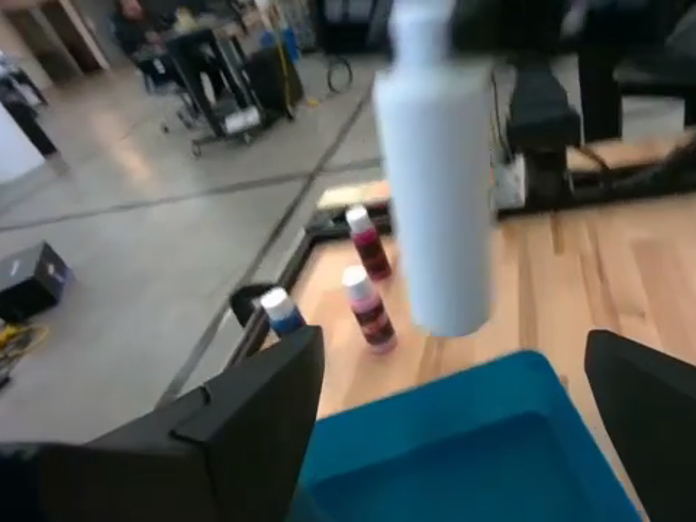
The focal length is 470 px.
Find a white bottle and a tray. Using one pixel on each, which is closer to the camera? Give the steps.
White bottle: at (437, 167), depth: about 20.3 cm
Tray: at (453, 441), depth: about 41.4 cm
Compare the depths: 20.3 < 41.4
Closer to the camera: white bottle
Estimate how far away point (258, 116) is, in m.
4.259
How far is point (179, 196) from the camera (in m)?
3.620
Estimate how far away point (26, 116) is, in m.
5.178
